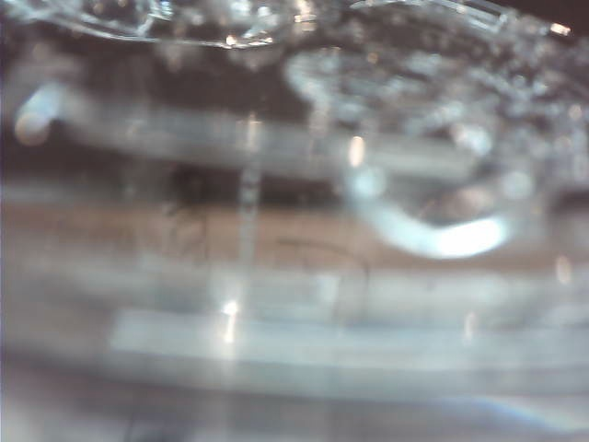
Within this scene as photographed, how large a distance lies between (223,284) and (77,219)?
0.138m

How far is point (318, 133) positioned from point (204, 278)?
206mm

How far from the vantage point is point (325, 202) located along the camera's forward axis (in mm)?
397

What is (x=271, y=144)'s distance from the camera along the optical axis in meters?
0.413

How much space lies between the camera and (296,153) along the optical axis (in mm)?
413

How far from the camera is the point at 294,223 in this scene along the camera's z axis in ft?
1.265

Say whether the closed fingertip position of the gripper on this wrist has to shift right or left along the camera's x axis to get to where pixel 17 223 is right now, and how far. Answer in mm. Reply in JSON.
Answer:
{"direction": "left", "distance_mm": 212}

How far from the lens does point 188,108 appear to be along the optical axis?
415mm

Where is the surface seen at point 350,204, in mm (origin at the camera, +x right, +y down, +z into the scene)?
(45, -16, 394)

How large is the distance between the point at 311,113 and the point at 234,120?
82mm

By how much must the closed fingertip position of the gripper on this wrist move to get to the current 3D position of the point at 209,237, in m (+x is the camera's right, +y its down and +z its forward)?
(-0.067, -0.026, 0.248)

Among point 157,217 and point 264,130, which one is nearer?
point 157,217

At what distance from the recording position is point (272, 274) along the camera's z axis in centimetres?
30.9

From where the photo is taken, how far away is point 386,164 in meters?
0.425

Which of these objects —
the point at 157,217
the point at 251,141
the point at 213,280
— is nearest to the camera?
the point at 213,280

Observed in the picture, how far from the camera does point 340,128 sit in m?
0.440

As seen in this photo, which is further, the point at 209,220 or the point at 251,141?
the point at 251,141

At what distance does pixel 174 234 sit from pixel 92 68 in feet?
0.678

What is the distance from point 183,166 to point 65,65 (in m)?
0.159

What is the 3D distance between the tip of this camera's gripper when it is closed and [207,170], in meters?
0.310

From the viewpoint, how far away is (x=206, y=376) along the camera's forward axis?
0.245 metres

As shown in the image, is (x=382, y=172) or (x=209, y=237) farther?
(x=382, y=172)

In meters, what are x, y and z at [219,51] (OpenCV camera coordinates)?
(-0.088, -0.182, 0.446)

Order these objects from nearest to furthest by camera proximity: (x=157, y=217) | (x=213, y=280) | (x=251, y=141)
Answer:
1. (x=213, y=280)
2. (x=157, y=217)
3. (x=251, y=141)

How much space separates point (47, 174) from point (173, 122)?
0.118 meters

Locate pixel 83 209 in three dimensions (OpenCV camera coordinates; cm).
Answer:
(-18.0, -1.0, 34.5)
